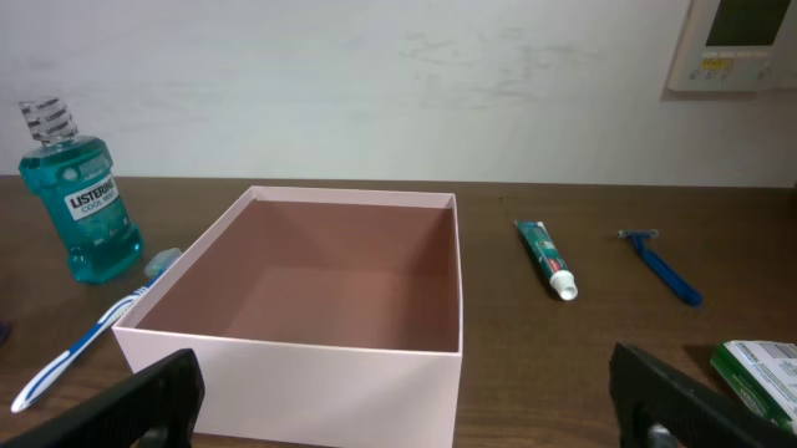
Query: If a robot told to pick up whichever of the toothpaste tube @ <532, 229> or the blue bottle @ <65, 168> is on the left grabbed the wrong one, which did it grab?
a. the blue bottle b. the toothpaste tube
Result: b
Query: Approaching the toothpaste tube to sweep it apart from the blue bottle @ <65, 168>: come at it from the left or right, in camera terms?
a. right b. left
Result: b
